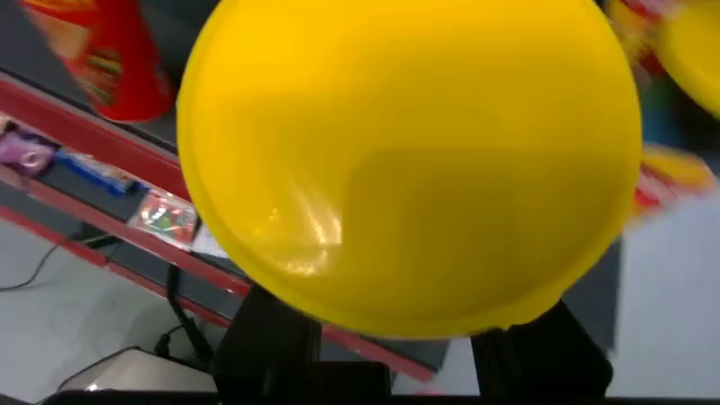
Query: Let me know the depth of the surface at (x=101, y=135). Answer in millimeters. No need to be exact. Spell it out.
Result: Three hundred eight millimetres.
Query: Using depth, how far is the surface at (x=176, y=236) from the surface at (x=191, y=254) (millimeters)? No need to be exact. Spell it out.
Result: Forty-four millimetres.
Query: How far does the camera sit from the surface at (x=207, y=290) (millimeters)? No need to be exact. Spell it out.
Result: One thousand forty-two millimetres.
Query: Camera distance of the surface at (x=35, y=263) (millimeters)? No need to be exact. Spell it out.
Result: One thousand one hundred fifteen millimetres.
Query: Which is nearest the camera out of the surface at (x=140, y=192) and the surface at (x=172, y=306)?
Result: The surface at (x=140, y=192).
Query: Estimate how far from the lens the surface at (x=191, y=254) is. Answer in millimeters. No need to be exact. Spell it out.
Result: Six hundred eighty-nine millimetres.
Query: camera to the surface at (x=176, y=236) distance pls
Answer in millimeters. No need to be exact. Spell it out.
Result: Six hundred eighty-seven millimetres.
